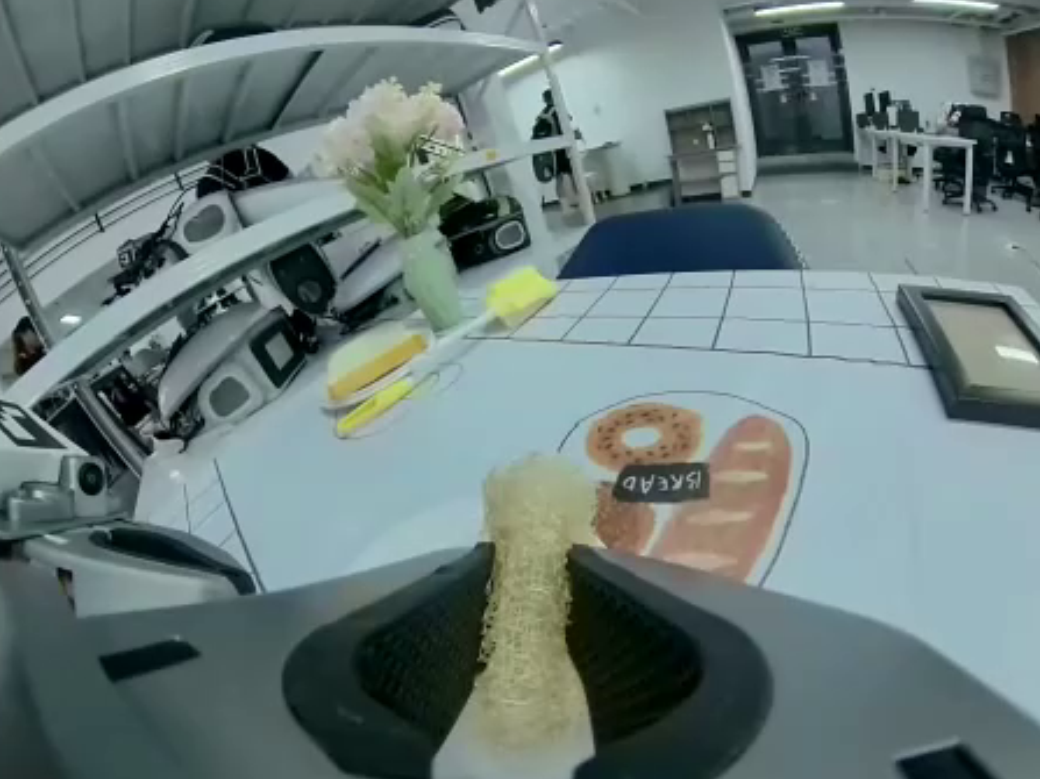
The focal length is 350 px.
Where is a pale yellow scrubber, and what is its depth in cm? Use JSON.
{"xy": [540, 503], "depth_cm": 10.5}
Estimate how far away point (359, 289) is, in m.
1.02
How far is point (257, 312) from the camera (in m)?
0.81
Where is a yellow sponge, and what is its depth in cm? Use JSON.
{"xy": [392, 345], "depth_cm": 35.2}
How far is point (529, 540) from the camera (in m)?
0.10
